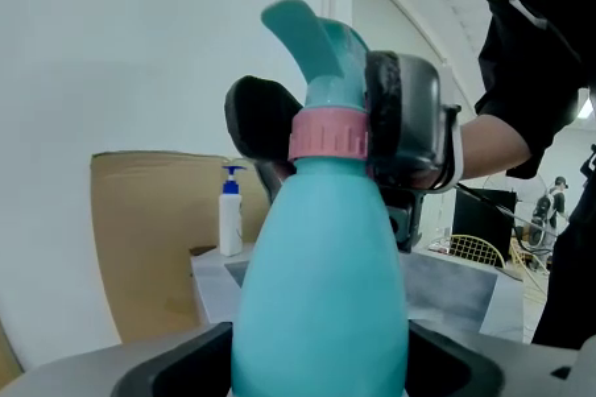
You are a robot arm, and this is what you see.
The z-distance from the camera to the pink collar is 6 cm.
